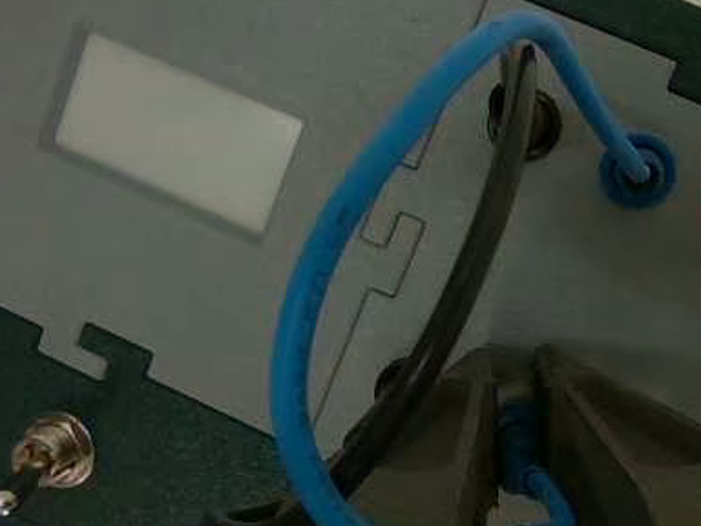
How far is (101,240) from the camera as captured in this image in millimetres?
171

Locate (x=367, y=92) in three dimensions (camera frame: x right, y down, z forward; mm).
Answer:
(4, -33, 151)

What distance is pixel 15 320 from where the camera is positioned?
0.179 meters

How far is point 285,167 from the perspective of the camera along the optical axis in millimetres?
158

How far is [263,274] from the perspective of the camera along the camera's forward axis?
162 millimetres

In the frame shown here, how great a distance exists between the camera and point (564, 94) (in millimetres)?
140

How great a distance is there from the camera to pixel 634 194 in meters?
0.137

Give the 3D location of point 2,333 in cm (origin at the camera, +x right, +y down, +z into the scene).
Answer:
(-7.3, 1.5, 18.0)

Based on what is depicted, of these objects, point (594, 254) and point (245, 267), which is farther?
point (245, 267)

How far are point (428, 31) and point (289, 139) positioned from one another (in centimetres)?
3.5

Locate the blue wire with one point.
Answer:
(302, 294)

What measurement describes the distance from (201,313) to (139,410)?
0.026 m

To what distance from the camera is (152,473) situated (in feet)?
0.572

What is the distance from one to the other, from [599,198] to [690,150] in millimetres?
19

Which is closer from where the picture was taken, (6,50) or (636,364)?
(636,364)

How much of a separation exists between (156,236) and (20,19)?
0.172 feet

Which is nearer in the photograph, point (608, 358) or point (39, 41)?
point (608, 358)

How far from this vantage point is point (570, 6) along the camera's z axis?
138 millimetres
